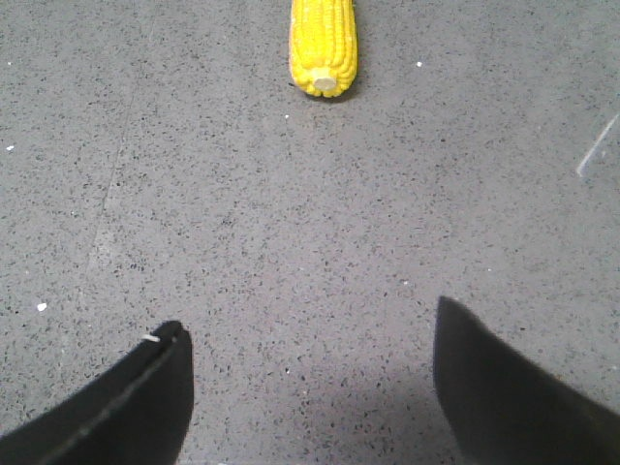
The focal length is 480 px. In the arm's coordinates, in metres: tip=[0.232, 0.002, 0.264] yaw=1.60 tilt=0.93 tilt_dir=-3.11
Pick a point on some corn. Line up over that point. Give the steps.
Corn: pixel (324, 39)
Where the gripper would land: (325, 447)
Offset right in the picture ~ 0.009 m
Offset up in the picture ~ 0.263 m
Picture right, in the arm's axes = (cos(yaw), sin(yaw)) = (cos(1.60), sin(1.60)) = (-0.029, 1.000)
Picture up, in the arm's axes = (-sin(yaw), cos(yaw)) = (-1.000, -0.029)
Move = offset right * picture right + offset up * picture up = 0.009 * (-0.029, 1.000) + 0.263 * (-1.000, -0.029) = (-0.263, 0.001) m
Goal = tip + move = (0.232, 0.002) + (-0.263, 0.001) = (-0.031, 0.003) m
Length of the move = sqrt((-0.263)**2 + 0.001**2) = 0.263 m
Already lined up (within 0.02 m)? 0.263 >= 0.02, so no
